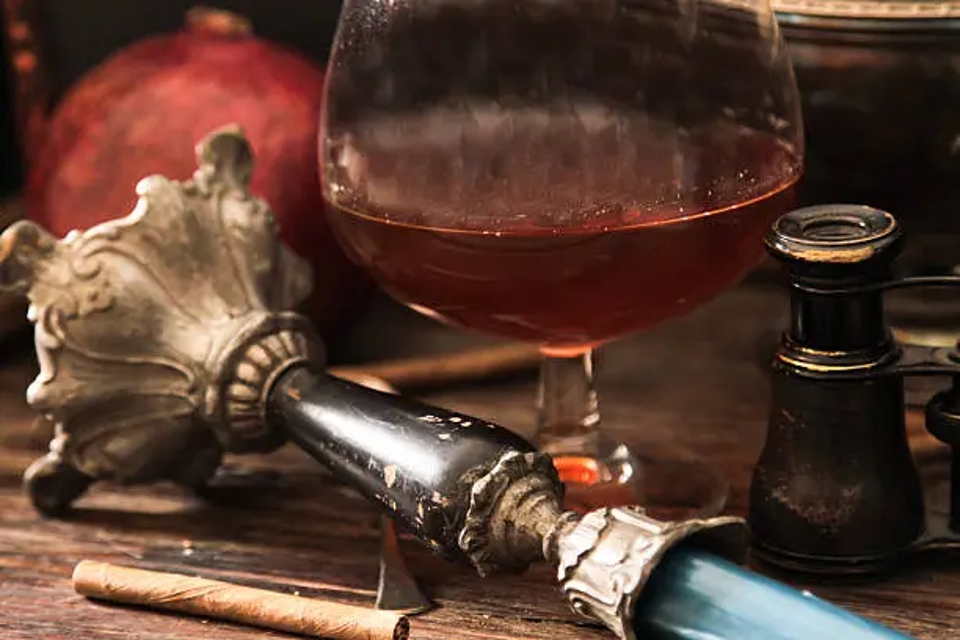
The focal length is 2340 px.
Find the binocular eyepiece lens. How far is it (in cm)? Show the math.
Location: (833, 234)
Endpoints: (767, 237), (899, 229)
Span in pixels = sqrt((899 - 767)^2 + (237 - 229)^2) = 132 px
True span: about 2.5 cm
Distance from the camera = focal length * true span / span in pixels = 2340 * 2.5 / 132 = 44.3 cm
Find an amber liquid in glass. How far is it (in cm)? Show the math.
Location: (556, 214)
Endpoints: (330, 214), (786, 209)
Span in pixels = sqrt((786 - 330)^2 + (214 - 209)^2) = 456 px
True span: about 9.3 cm
Distance from the camera = focal length * true span / span in pixels = 2340 * 9.3 / 456 = 47.7 cm
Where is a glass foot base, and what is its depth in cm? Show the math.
Location: (643, 483)
Endpoints: (560, 476), (728, 491)
Span in pixels = sqrt((728 - 560)^2 + (491 - 476)^2) = 169 px
True span: about 3.6 cm
Distance from the camera = focal length * true span / span in pixels = 2340 * 3.6 / 169 = 49.8 cm
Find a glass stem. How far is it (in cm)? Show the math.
Location: (568, 407)
Endpoints: (567, 356), (570, 455)
Span in pixels = sqrt((570 - 567)^2 + (455 - 356)^2) = 99 px
True span: about 2.1 cm
Distance from the camera = focal length * true span / span in pixels = 2340 * 2.1 / 99 = 49.6 cm
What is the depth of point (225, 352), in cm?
49.2
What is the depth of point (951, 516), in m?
0.467
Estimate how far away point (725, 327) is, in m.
0.621
